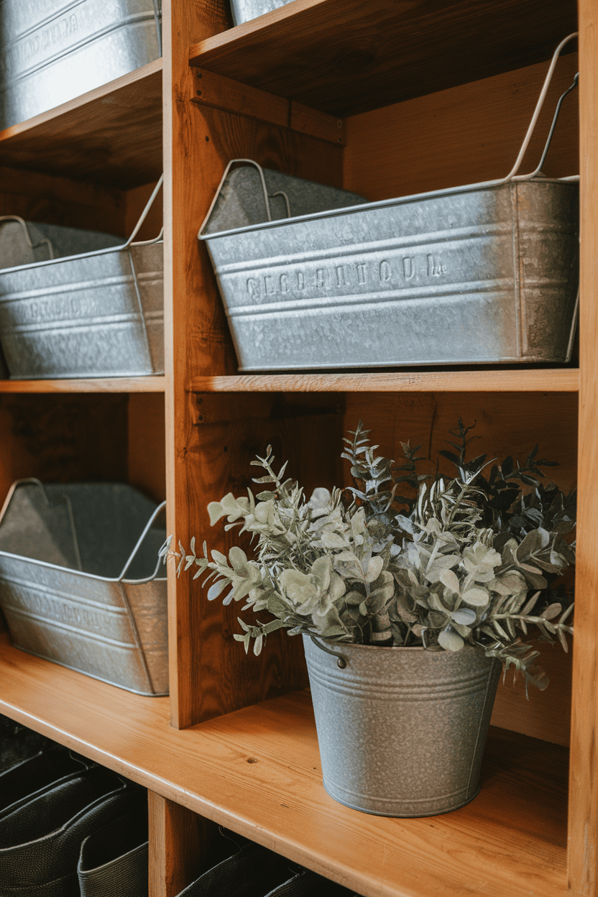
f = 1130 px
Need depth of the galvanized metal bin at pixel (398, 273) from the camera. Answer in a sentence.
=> The camera sees the galvanized metal bin at pixel (398, 273) at a depth of 43.6 in.
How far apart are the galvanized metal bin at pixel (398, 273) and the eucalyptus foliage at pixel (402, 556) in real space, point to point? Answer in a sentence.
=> The distance of the galvanized metal bin at pixel (398, 273) from the eucalyptus foliage at pixel (402, 556) is about 10.9 in.
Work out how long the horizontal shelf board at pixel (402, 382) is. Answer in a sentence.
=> The overall length of the horizontal shelf board at pixel (402, 382) works out to 14.4 in.
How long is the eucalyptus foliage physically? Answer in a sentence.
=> At its longest, the eucalyptus foliage measures roughly 15.5 in.
